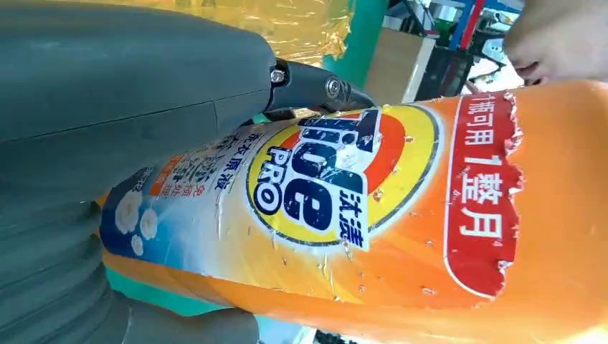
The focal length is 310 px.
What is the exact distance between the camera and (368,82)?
858 mm

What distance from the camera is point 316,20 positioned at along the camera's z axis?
0.512 m

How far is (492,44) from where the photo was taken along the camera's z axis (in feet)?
11.369

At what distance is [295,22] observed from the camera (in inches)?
18.36
